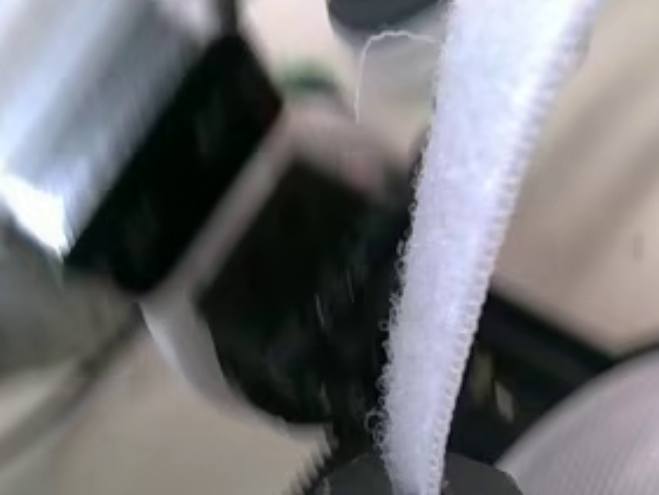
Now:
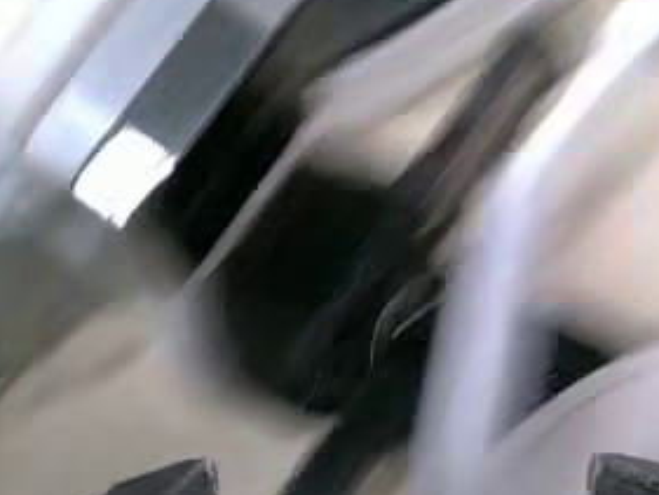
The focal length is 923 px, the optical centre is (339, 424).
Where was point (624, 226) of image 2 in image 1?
out of view
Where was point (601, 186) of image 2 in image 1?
out of view
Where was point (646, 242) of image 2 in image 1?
out of view
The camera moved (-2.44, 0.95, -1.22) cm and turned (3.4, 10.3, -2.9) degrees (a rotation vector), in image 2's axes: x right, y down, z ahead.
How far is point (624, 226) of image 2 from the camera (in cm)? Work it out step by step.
In image 1: out of view, so can't triangulate
Depth ~ 22.4 cm
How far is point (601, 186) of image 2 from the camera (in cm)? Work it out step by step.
In image 1: out of view, so can't triangulate
Depth ~ 23.5 cm
